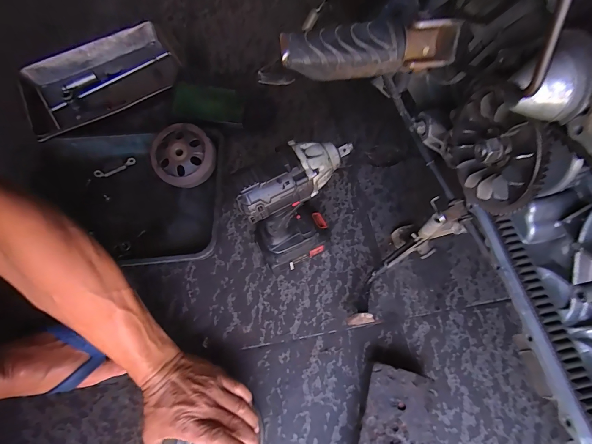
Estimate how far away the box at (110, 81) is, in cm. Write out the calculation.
Edges: (25, 107), (177, 49)
Actual span ~ 37.1 cm
Span in the image = sqrt((177 - 25)**2 + (107 - 49)**2) = 163 px
Focal length ~ 320 px
Distance = focal length * actual span / span in the image = 320 * 37.1 / 163 = 72.8 cm
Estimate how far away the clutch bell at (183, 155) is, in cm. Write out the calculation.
Edges: (150, 155), (216, 155)
Actual span ~ 12.4 cm
Span in the image = 216 - 150 = 66 px
Distance = focal length * actual span / span in the image = 320 * 12.4 / 66 = 60.1 cm
